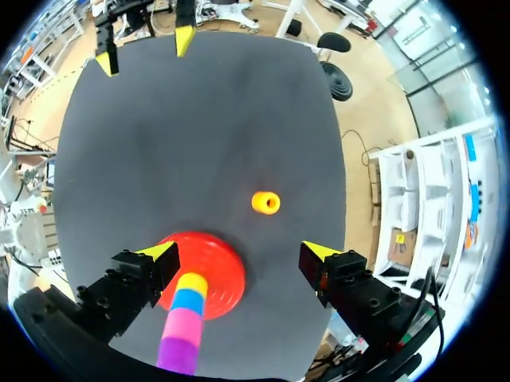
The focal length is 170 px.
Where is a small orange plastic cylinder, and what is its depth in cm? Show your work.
Location: (266, 202)
Endpoints: (264, 213), (267, 192)
Size in the image = sqrt((267 - 264)^2 + (213 - 192)^2) = 21 px
Actual size ≈ 2.9 cm
Depth = focal length * actual size / size in the image = 170 * 2.9 / 21 = 23.5 cm
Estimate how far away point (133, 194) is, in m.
0.242
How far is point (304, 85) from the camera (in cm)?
30.5
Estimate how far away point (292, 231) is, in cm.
27.9
